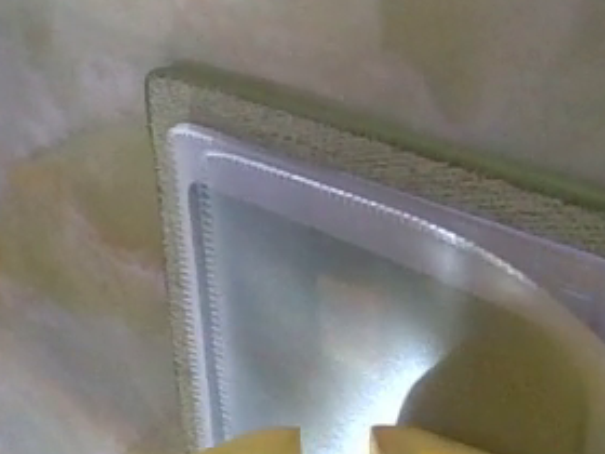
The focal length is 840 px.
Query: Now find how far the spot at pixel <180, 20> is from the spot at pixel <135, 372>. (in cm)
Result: 7.2 cm
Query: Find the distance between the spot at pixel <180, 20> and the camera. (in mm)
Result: 103 mm
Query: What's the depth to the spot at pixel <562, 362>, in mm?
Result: 79 mm
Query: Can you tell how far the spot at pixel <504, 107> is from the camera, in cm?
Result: 7.3 cm
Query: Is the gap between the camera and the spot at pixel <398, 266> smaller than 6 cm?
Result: nope
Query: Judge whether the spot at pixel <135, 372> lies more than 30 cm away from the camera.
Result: nope
